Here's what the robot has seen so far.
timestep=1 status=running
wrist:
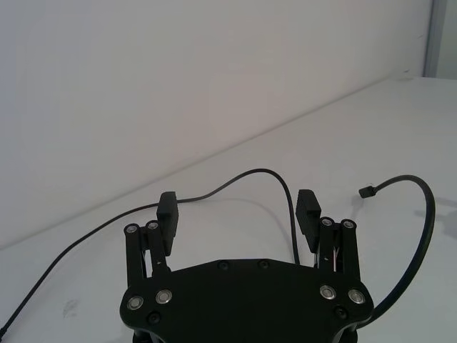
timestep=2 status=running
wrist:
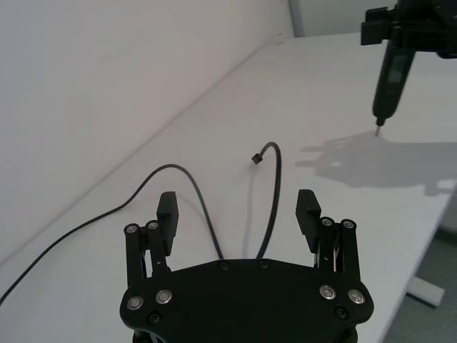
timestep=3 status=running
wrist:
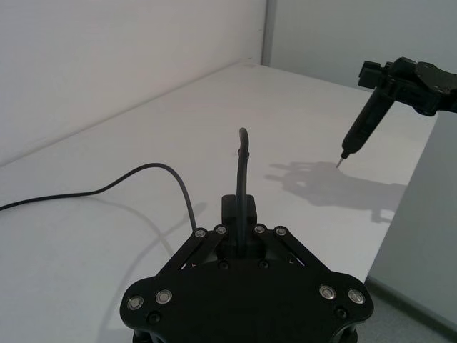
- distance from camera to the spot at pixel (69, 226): 34.4 centimetres.
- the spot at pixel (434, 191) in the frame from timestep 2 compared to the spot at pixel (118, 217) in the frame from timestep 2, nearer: The spot at pixel (434, 191) in the frame from timestep 2.
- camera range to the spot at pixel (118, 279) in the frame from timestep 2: 35.5 centimetres.
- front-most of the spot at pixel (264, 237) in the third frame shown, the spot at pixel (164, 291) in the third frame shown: The spot at pixel (164, 291) in the third frame shown.
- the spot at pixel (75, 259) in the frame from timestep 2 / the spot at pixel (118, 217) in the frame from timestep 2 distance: 8.2 centimetres.
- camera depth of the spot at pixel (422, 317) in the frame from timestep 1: 24.3 centimetres.
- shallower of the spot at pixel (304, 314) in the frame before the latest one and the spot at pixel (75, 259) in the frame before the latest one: The spot at pixel (304, 314) in the frame before the latest one.
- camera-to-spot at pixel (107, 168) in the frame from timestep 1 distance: 47.5 centimetres.
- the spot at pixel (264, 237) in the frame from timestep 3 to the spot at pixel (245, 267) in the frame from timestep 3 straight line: 3.2 centimetres.
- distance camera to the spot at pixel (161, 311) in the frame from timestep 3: 10.0 centimetres.
